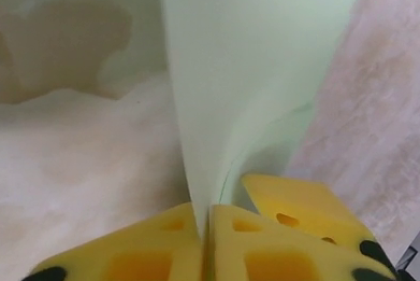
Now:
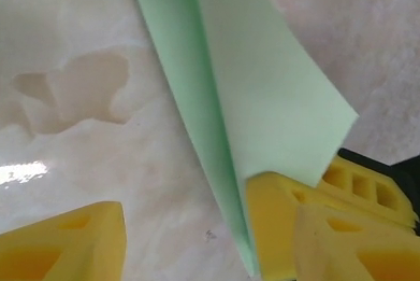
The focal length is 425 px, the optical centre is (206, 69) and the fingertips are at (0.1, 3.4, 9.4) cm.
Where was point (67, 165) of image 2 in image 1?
[28, 145]
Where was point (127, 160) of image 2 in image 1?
[115, 144]
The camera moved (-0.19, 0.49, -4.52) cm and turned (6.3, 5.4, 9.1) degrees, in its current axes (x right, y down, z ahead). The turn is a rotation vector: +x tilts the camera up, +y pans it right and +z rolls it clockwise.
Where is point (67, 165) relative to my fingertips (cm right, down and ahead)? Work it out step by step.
Same point in image 1: (28, 145)
Lens distortion: small
Without the rotation = (28, 145) rotated by (-6.3, -5.4, -9.1) degrees = (-8, 232)
Disparity in x = -8 - 67 = -75 px
Pixels from centre = -8 - 206 = -214 px
Depth = (focal length × move right - pixels from centre × move ahead) / disparity = (425 × (-0.19) - (-214) × (-4.52)) / (-75) = (-80.75 - 967.28) / (-75) = -1048.03 / (-75) = 14.0 cm
Right of the camera = (x - centre x) × depth / focal length = (67 - 206) × 14.0 / 425 = -4.6 cm
Down from the camera = (y - centre y) × depth / focal length = (165 - 69) × 14.0 / 425 = 3.2 cm
Offset = (right, down, depth) - fingertips = (-4.6, 3.2, 14.0) - (0.1, 3.4, 9.4) = (-4.7, -0.2, 4.6) cm
Between the fingers? no
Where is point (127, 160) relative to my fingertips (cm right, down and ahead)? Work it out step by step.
Same point in image 1: (115, 144)
Lens distortion: small
Without the rotation = (115, 144) rotated by (-6.3, -5.4, -9.1) degrees = (87, 213)
Disparity in y = 213 - 160 = 53 px
Pixels from centre = 213 - 69 = 144 px
Depth = (focal length × move down - pixels from centre × move ahead) / disparity = (425 × 0.49 - 144 × (-4.52)) / 53 = (208.25 - (-650.88)) / 53 = 859.13 / 53 = 16.2 cm
Right of the camera = (x - centre x) × depth / focal length = (127 - 206) × 16.2 / 425 = -3.0 cm
Down from the camera = (y - centre y) × depth / focal length = (160 - 69) × 16.2 / 425 = 3.5 cm
Offset = (right, down, depth) - fingertips = (-3.0, 3.5, 16.2) - (0.1, 3.4, 9.4) = (-3.1, 0.1, 6.8) cm
Between the fingers? no
